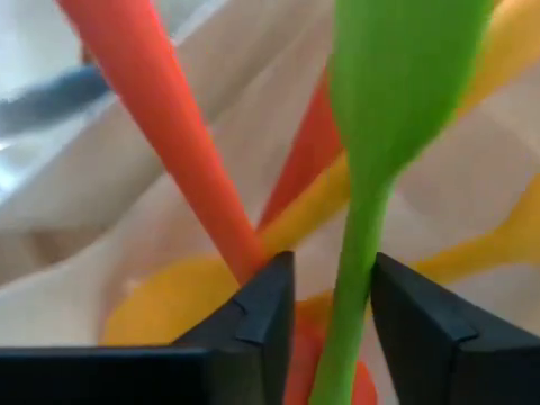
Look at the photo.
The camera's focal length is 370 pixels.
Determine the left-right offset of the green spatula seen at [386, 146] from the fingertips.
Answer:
Estimate: 0.8 cm to the right.
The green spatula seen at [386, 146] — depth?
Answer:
8.2 cm from the camera.
